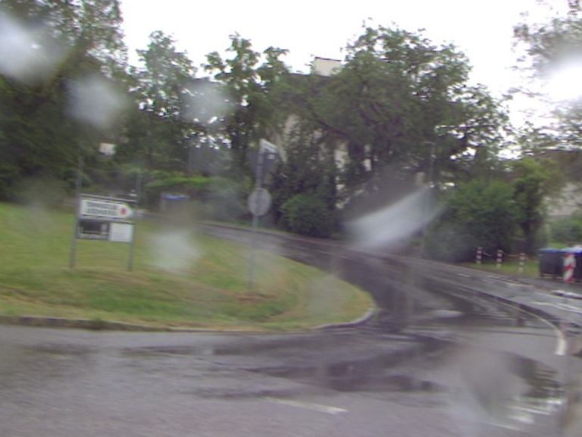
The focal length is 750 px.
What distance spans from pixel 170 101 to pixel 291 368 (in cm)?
5930

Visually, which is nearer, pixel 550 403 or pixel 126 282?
pixel 550 403

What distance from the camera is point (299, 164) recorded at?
5072 centimetres

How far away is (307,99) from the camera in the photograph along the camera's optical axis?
5196 centimetres

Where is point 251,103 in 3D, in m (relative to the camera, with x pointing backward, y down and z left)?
(-67.94, -9.78, 3.33)

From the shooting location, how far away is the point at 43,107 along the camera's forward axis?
47.7 metres

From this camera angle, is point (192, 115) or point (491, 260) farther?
point (192, 115)

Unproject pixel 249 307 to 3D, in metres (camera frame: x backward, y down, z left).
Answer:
(-15.95, 1.83, 0.85)

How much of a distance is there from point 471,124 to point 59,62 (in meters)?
25.2

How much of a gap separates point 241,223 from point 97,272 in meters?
44.2

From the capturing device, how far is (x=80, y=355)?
8111 millimetres

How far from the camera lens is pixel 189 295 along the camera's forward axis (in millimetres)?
15505

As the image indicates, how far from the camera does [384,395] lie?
301 inches

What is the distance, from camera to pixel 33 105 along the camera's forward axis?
46.9m

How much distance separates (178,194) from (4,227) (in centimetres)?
3783

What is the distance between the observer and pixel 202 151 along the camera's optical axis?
2850 inches

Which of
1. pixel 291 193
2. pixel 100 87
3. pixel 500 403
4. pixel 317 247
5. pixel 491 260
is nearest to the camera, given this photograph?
pixel 500 403

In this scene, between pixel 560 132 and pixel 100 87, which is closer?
pixel 560 132

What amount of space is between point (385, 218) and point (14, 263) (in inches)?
1391

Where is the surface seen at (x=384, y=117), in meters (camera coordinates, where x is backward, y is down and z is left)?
(-53.36, -6.88, -6.73)

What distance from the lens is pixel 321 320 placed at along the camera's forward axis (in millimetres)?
14927

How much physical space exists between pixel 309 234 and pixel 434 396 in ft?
138

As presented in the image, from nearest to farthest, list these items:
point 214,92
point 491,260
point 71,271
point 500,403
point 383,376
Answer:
point 500,403 → point 383,376 → point 71,271 → point 491,260 → point 214,92
